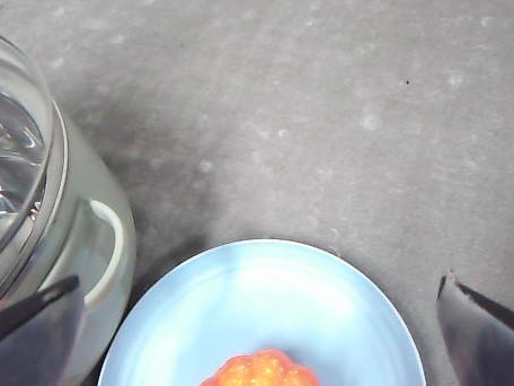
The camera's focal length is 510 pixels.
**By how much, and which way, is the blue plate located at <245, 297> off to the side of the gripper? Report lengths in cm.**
Roughly 1.2 centimetres left for the blue plate located at <245, 297>.

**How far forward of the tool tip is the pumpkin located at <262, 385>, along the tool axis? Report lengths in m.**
Roughly 0.103 metres.

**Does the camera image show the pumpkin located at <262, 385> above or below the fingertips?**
The pumpkin located at <262, 385> appears below the fingertips in the camera image.

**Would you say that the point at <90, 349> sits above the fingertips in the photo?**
No.

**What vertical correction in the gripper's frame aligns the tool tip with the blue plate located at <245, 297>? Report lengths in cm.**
The up/down move of the end effector in its own frame that lines it up with the blue plate located at <245, 297> is 12.7 centimetres down.

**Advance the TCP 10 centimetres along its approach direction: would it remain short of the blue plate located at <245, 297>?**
yes

